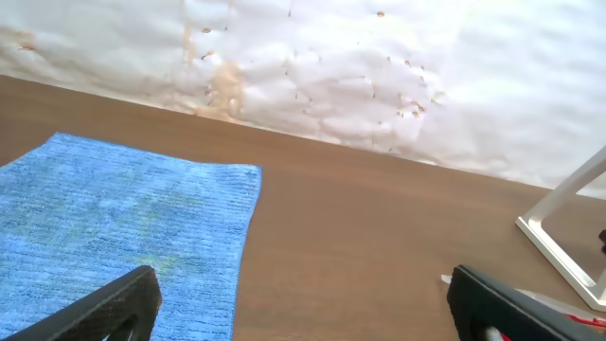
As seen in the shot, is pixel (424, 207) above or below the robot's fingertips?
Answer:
Pixel (424, 207) appears above the robot's fingertips in the shot.
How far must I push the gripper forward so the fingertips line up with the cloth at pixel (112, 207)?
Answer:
Roughly 19.9 centimeters ahead of the tips.
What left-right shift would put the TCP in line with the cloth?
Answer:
Maybe 21.7 centimeters left.
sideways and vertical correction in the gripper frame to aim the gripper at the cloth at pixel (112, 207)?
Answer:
Move 21.7 centimeters left and 11.2 centimeters down.
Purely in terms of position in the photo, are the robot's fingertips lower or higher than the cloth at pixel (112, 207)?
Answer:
In the photo, the robot's fingertips appear lower than the cloth at pixel (112, 207).
